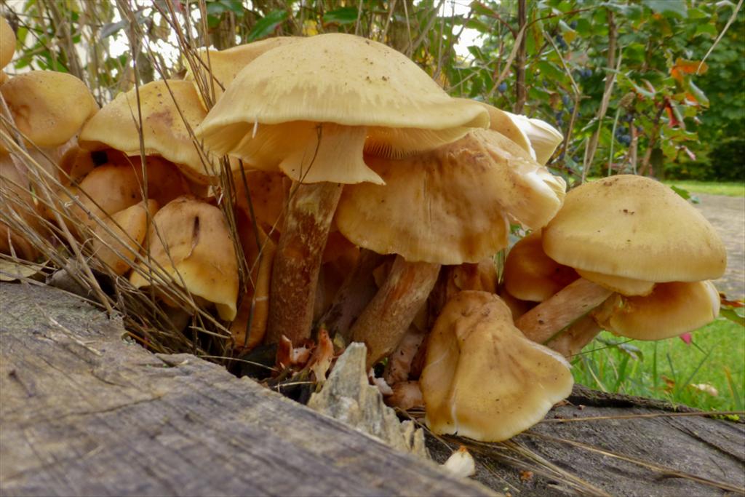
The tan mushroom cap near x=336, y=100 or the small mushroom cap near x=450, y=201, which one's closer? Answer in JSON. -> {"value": "tan mushroom cap"}
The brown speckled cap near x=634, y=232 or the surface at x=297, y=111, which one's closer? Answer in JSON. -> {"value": "surface at x=297, y=111"}
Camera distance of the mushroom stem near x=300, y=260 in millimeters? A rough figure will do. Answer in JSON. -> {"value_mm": 328}
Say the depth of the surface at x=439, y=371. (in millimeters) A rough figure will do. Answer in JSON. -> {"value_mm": 321}
